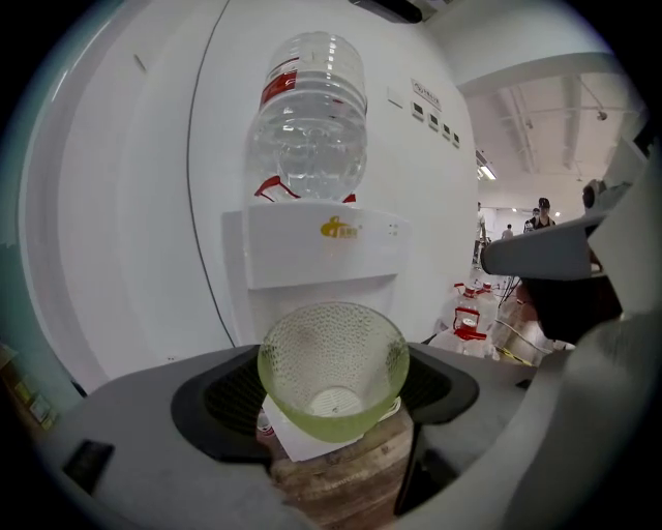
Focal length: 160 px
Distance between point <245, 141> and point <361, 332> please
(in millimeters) 539 millimeters.
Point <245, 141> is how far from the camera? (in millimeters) 341 millimeters.
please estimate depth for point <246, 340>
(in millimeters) 200 millimeters.
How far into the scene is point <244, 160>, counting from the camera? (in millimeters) 356 millimeters.
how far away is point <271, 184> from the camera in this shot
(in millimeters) 244 millimeters.
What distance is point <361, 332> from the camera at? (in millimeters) 101 millimeters.
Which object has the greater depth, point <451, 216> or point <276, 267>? Point <451, 216>.
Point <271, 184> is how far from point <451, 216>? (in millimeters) 1023 millimeters.
